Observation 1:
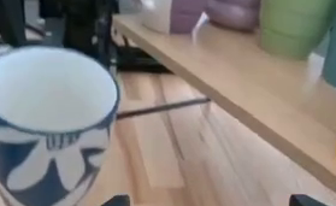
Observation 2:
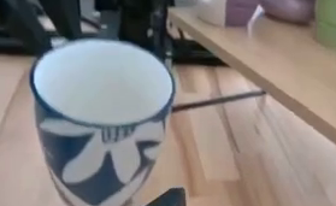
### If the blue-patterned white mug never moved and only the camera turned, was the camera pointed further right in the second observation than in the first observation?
No

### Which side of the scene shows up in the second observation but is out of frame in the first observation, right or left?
Left

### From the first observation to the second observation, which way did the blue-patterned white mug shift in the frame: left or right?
Right

